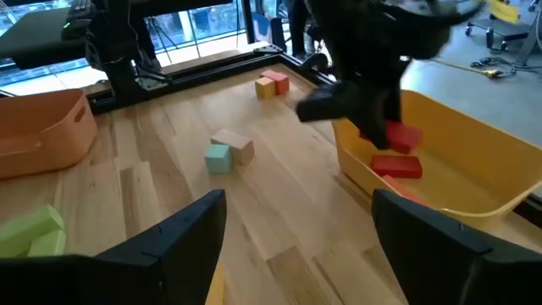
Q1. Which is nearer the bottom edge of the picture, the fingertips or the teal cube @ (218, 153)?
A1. the fingertips

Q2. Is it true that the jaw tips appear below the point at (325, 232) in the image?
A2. no

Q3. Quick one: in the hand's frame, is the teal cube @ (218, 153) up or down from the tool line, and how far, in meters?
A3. down: 0.082 meters

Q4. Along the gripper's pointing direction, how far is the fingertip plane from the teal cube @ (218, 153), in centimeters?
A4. roughly 26.7 centimeters

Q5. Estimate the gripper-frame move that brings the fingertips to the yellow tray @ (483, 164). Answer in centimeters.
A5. right: 23.6 centimeters / down: 7.2 centimeters / forward: 20.5 centimeters

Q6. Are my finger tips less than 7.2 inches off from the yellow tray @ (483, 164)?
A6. no

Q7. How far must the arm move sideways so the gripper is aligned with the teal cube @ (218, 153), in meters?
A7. left: 0.092 meters

